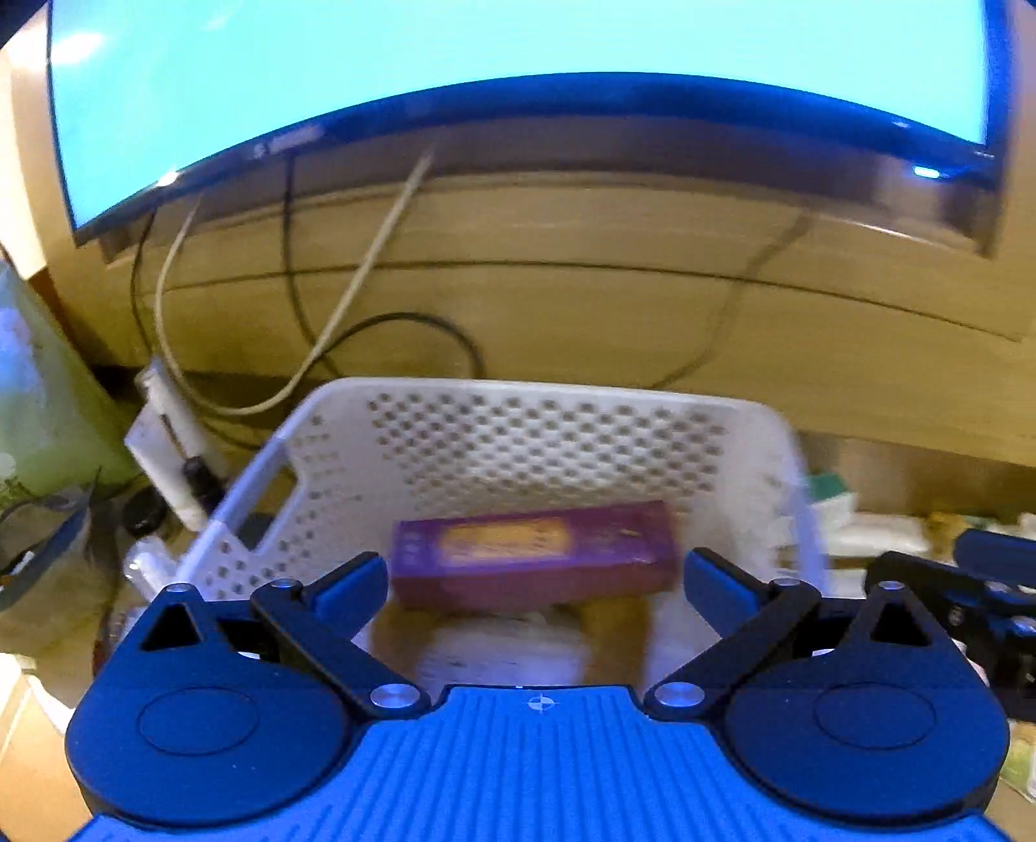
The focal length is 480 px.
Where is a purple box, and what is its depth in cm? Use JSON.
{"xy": [491, 562], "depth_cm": 27.2}
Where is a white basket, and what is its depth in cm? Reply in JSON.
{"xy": [375, 451], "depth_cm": 34.8}
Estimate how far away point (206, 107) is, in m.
0.24
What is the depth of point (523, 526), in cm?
28.6
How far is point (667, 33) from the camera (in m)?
0.16
